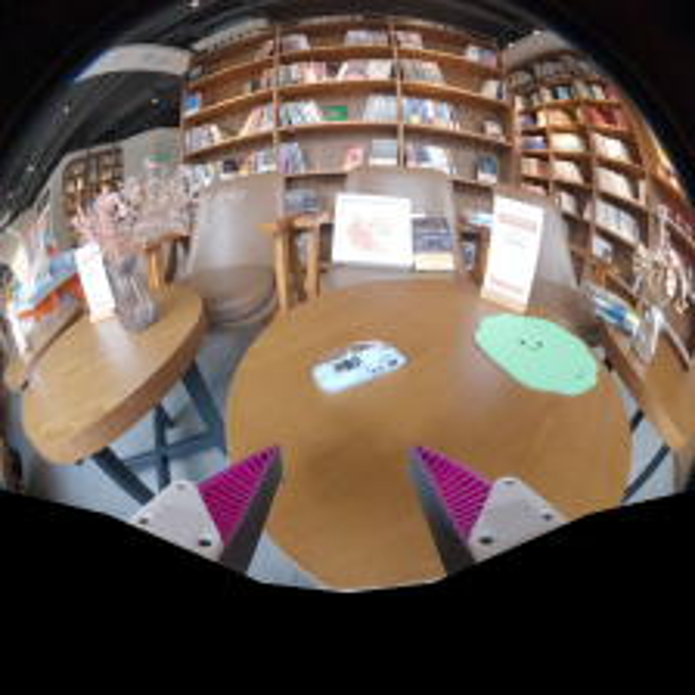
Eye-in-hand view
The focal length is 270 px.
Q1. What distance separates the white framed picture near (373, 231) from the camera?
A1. Approx. 95.8 cm

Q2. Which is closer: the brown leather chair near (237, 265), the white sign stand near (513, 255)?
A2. The white sign stand

